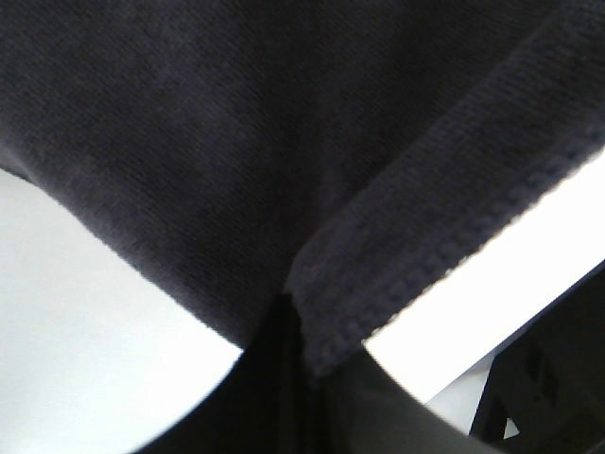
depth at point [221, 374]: 0.208 meters
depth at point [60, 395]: 0.195 meters
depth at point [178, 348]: 0.195 meters
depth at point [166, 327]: 0.189 meters
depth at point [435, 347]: 0.229 meters
